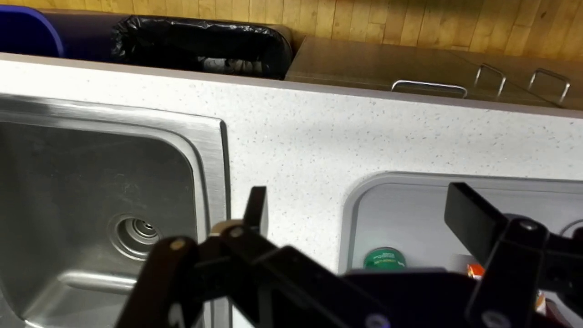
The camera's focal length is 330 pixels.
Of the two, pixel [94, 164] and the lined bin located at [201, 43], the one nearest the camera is pixel [94, 164].
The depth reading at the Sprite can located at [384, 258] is 438 millimeters.
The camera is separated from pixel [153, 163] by 579 millimeters.
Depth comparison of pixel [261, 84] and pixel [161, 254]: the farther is pixel [261, 84].
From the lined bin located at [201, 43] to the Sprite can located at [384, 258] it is 580 millimeters.
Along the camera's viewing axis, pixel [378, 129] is 380 millimeters out.
